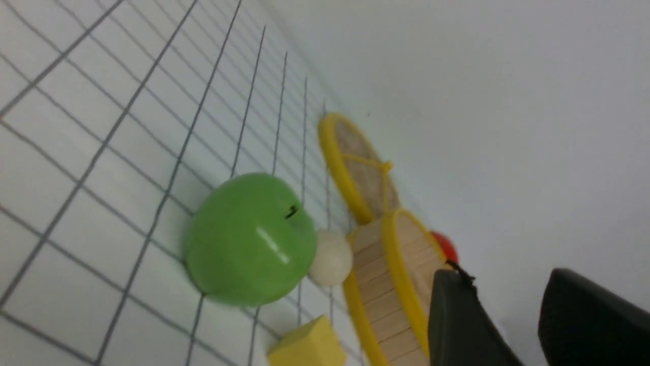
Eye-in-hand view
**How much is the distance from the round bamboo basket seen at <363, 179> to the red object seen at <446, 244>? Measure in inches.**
5.9 inches.

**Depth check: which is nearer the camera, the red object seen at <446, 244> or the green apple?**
The green apple.

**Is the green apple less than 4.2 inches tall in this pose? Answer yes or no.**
Yes.

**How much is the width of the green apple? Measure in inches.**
3.1 inches.

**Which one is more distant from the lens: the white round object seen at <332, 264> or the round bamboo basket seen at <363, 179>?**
The round bamboo basket.

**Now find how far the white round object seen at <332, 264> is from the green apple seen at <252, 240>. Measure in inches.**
6.5 inches.

